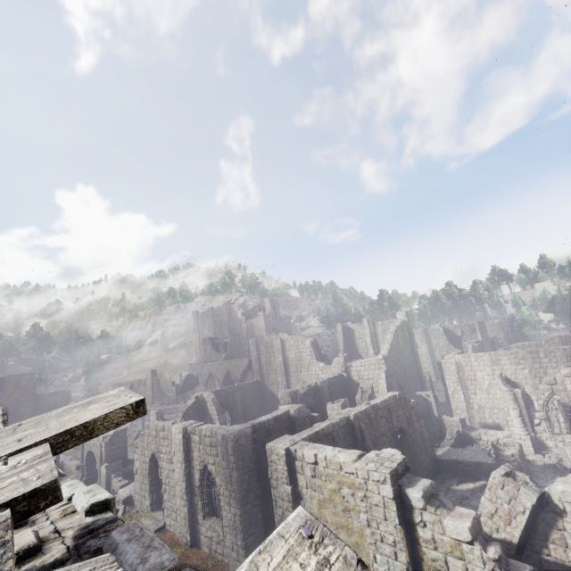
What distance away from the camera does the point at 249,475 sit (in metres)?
14.4

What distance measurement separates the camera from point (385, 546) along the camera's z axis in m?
8.41

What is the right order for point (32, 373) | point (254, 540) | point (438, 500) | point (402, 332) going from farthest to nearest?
point (32, 373)
point (402, 332)
point (254, 540)
point (438, 500)

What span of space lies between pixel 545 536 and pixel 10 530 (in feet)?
50.3

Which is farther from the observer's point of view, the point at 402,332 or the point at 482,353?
the point at 402,332

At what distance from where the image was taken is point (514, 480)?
34.6 ft

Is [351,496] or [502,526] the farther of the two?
[502,526]

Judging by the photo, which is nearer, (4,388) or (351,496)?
(351,496)

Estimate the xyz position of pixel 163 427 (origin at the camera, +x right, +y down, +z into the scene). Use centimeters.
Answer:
(-838, 979, 1964)

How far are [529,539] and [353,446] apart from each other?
7016mm

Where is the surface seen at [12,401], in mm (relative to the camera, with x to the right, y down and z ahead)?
(-51363, 21869, 53625)

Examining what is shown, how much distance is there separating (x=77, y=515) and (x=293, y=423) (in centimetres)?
1629

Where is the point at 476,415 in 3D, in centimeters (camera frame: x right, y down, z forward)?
(1770, 1201, 2641)

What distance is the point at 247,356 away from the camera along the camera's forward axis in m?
56.6

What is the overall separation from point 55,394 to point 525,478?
75024 millimetres

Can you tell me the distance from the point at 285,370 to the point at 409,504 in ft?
102

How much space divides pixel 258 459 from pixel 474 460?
1397 cm

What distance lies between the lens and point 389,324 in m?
39.2

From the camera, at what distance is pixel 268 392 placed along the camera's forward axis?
134 feet

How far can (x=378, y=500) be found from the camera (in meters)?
8.62

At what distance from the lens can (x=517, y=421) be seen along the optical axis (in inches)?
829

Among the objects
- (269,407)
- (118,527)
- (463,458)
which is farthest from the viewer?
(269,407)

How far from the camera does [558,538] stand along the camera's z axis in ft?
31.6
